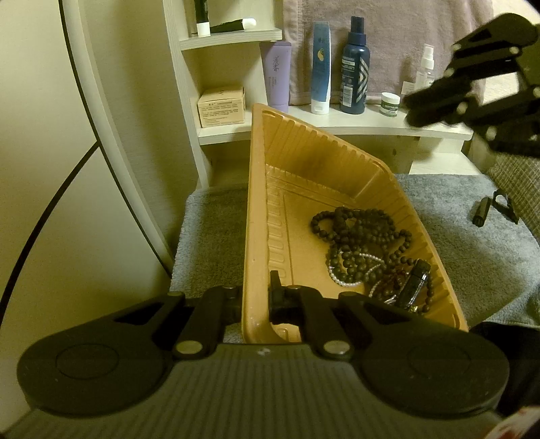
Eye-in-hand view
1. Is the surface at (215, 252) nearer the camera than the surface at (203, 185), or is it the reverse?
The surface at (215, 252).
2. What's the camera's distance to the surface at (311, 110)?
35.0 centimeters.
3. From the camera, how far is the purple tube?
28.8 centimeters.
